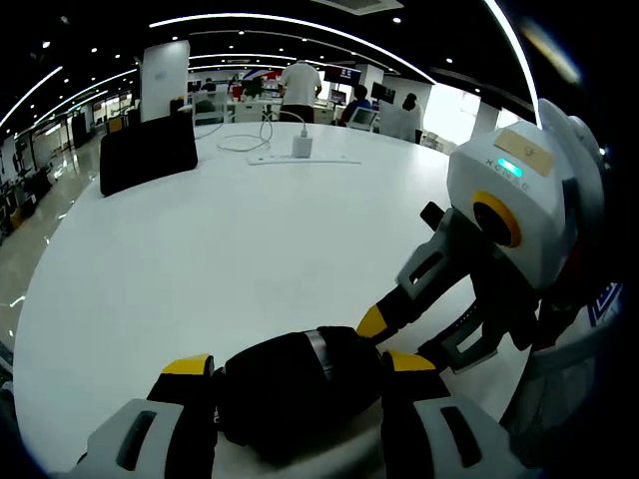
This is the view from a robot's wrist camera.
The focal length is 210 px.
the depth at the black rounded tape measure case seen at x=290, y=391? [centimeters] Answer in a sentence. The z-distance from the camera to the black rounded tape measure case seen at x=290, y=391 is 6.5cm.
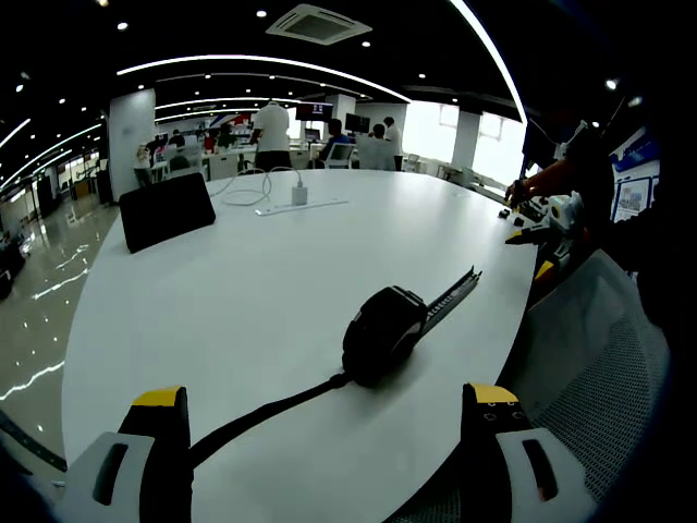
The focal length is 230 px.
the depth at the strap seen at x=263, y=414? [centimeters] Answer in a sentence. The z-distance from the camera to the strap seen at x=263, y=414 is 17.3cm.
